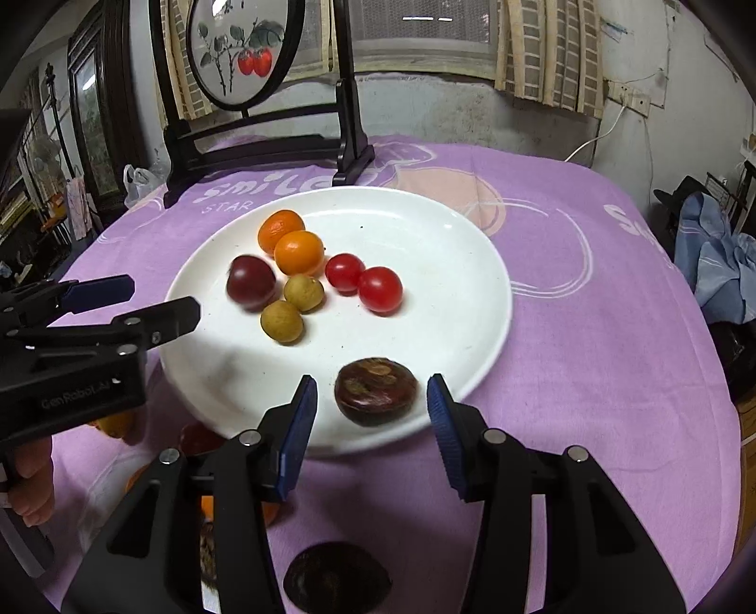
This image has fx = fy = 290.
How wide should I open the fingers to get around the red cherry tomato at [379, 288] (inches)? 1.1in
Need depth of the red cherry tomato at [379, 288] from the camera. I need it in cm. 18.6cm
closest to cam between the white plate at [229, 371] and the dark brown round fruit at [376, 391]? the dark brown round fruit
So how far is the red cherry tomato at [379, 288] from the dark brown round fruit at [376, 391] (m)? 0.074m
